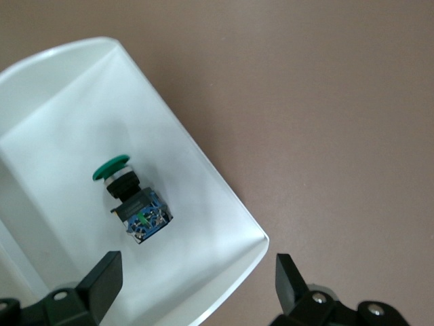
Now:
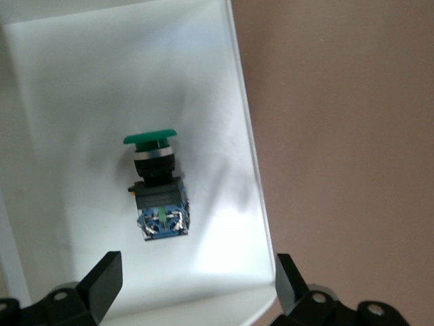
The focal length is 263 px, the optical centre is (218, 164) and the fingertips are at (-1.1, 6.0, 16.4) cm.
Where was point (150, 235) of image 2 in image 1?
[141, 238]
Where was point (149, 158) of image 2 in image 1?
[113, 181]
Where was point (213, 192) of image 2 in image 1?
[180, 186]
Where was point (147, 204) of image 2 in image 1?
[127, 215]
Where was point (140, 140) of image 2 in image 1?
[102, 171]
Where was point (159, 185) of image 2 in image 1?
[130, 196]
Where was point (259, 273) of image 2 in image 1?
[249, 235]
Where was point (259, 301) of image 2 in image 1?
[255, 253]
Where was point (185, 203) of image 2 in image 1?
[156, 202]
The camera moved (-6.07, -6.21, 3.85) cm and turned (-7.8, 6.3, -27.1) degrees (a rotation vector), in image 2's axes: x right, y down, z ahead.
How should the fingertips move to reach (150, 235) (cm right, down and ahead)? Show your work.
In image 1: (141, 238)
Lens distortion: small
With the camera's turn undone = (141, 238) rotated by (7.8, -6.3, 27.1) degrees = (93, 154)
Disparity in y = 154 − 235 = -81 px
Pixels from centre = 154 − 164 = -10 px
Depth = (focal length × move down − pixels from centre × move ahead) ÷ disparity = (263 × (-6.21) − (-10) × 3.85) ÷ (-81) = (-1633.23 − (-38.5)) ÷ (-81) = -1594.73 ÷ (-81) = 19.7 cm
Right of the camera = (x − centre x) × depth ÷ focal length = (150 − 218) × 19.7 ÷ 263 = -5.1 cm
Down from the camera = (y − centre y) × depth ÷ focal length = (235 − 164) × 19.7 ÷ 263 = 5.3 cm
Offset = (right, down, depth) − fingertips = (-5.1, 5.3, 19.7) − (-1.1, 6.0, 16.4) = (-4.0, -0.7, 3.3) cm
If I closed now, would that point be between the fingertips? no
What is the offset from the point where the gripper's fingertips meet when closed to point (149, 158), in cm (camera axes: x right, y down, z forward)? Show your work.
In image 1: (113, 181)
Lens distortion: small
With the camera's turn undone = (113, 181) rotated by (7.8, -6.3, 27.1) degrees = (90, 86)
Disparity in y = 86 − 158 = -72 px
Pixels from centre = 86 − 164 = -78 px
Depth = (focal length × move down − pixels from centre × move ahead) ÷ disparity = (263 × (-6.21) − (-78) × 3.85) ÷ (-72) = (-1633.23 − (-300.3)) ÷ (-72) = -1332.93 ÷ (-72) = 18.5 cm
Right of the camera = (x − centre x) × depth ÷ focal length = (149 − 218) × 18.5 ÷ 263 = -4.9 cm
Down from the camera = (y − centre y) × depth ÷ focal length = (158 − 164) × 18.5 ÷ 263 = -0.4 cm
Offset = (right, down, depth) − fingertips = (-4.9, -0.4, 18.5) − (-1.1, 6.0, 16.4) = (-3.8, -6.4, 2.1) cm
If I closed now, would that point be between the fingertips? no
